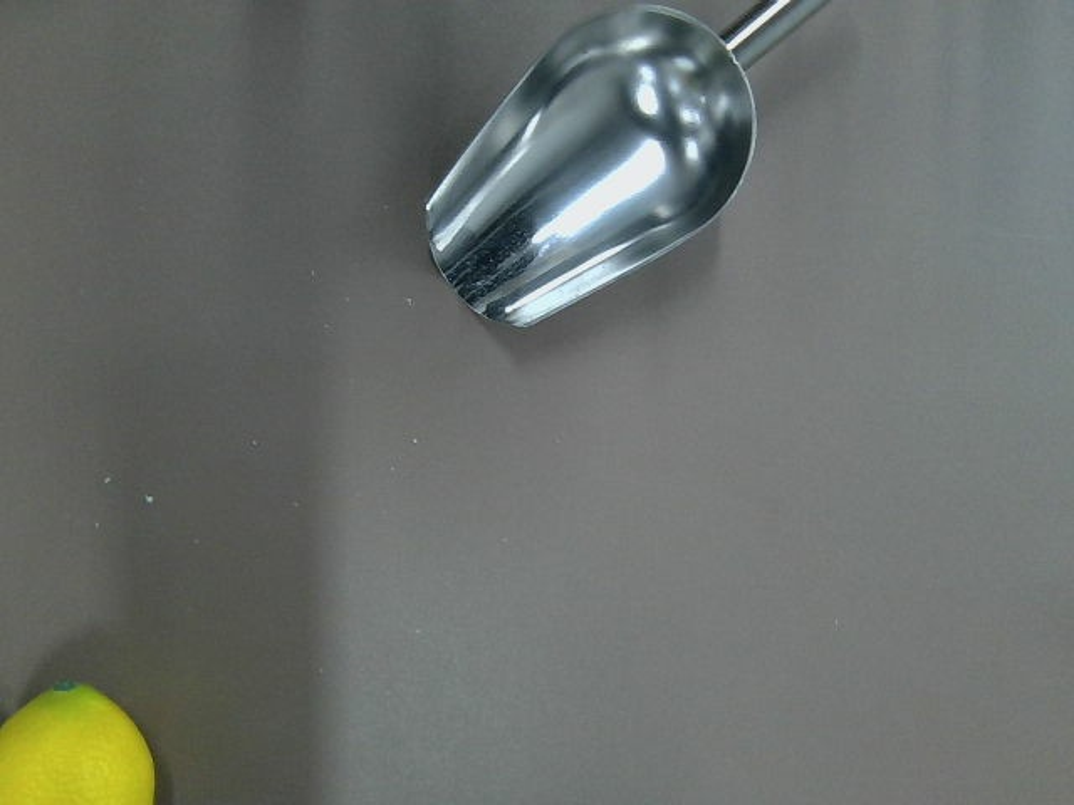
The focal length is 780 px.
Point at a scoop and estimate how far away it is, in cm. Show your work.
Position in the image: (588, 158)
Opposite edges: (547, 51), (713, 218)
Apparent size = √((713 - 547)² + (218 - 51)²) = 235 px
Actual size ≈ 9.6 cm
Distance from the camera = focal length × actual size / apparent size = 780 × 9.6 / 235 = 31.9 cm
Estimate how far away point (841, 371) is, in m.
0.364
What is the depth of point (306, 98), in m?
0.340
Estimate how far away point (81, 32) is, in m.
0.331
